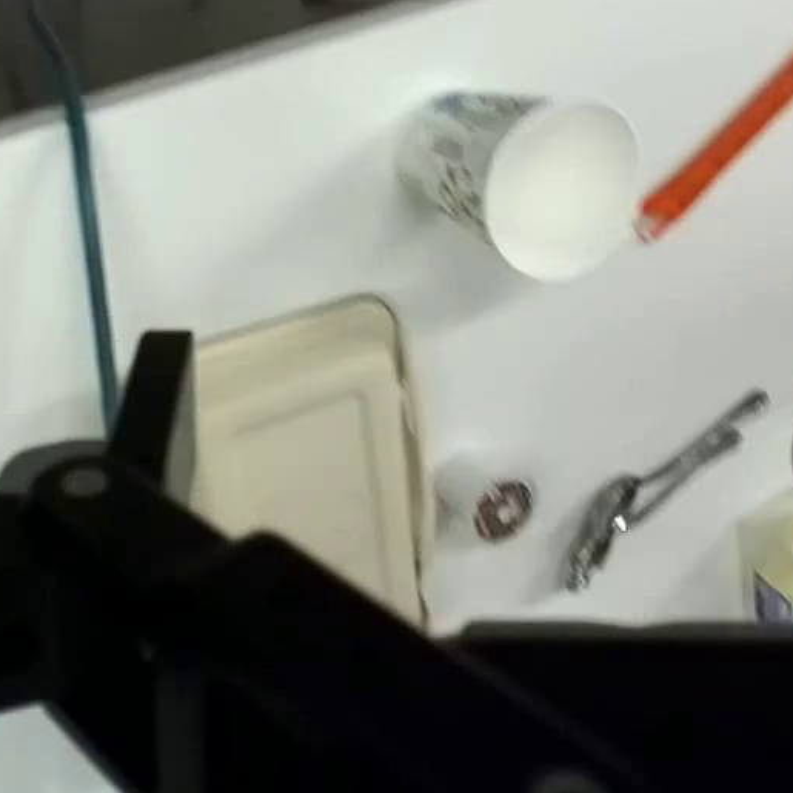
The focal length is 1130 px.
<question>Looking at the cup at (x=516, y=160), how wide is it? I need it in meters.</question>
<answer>roughly 0.078 meters</answer>
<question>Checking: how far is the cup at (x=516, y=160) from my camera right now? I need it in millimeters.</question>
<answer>roughly 504 millimeters</answer>
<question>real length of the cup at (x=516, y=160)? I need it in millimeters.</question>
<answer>roughly 117 millimeters</answer>
